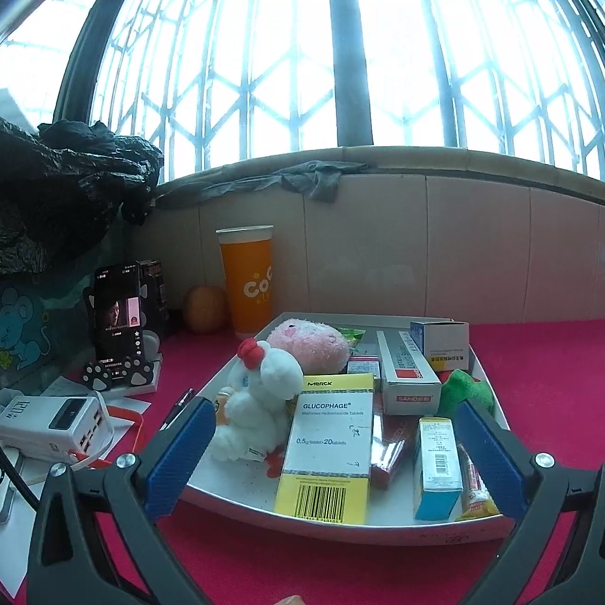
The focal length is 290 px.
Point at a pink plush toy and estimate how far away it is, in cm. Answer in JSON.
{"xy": [309, 344], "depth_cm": 23.0}
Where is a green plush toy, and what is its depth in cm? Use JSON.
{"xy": [467, 391], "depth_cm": 20.4}
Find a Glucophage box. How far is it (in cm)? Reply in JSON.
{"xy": [327, 447], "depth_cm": 17.0}
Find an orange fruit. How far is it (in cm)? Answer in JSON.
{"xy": [205, 308], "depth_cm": 42.1}
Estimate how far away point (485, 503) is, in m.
0.129
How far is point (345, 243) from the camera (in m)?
0.445
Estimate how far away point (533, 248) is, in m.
0.408
